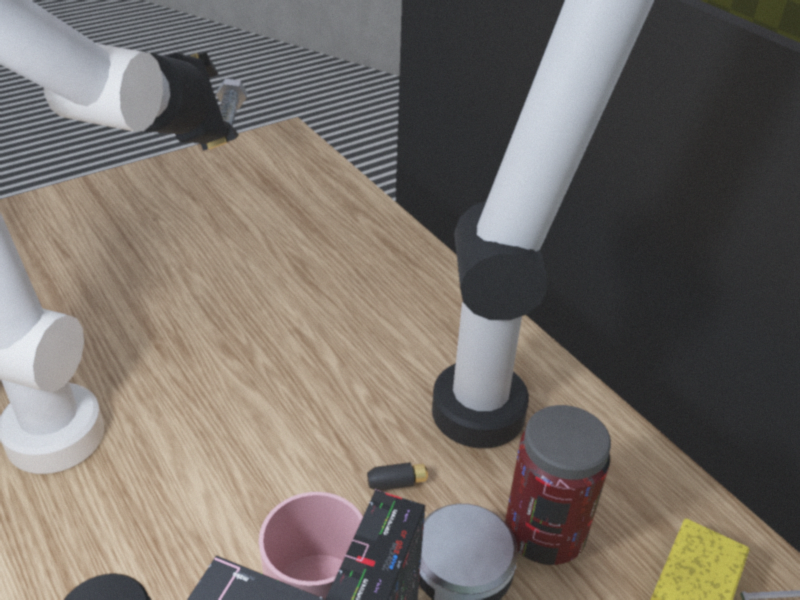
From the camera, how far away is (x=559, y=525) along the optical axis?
0.668 metres

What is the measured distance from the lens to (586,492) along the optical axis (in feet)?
2.114

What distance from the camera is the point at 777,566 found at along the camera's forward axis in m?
0.717

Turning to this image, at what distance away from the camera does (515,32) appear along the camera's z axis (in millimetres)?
1101

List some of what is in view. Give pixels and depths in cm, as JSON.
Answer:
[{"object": "jar", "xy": [557, 483], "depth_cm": 63.8}, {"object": "plug", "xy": [396, 476], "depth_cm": 75.3}]

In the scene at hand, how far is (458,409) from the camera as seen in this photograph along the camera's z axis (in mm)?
796

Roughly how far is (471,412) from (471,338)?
0.288ft

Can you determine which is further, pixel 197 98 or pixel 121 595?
pixel 197 98

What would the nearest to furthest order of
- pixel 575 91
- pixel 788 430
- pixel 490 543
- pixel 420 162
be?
pixel 575 91 → pixel 490 543 → pixel 788 430 → pixel 420 162

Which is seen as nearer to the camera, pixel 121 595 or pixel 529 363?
pixel 121 595

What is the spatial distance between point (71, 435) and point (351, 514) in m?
0.284

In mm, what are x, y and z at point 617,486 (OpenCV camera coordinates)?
(201, 173, 777)

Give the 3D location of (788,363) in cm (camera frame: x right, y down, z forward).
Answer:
(42.3, 6.9, 91.3)

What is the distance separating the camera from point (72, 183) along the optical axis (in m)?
1.134

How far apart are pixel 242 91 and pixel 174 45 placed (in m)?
2.677

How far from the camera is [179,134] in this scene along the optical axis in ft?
2.845

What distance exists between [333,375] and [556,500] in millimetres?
305

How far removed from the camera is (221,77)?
3.239 m
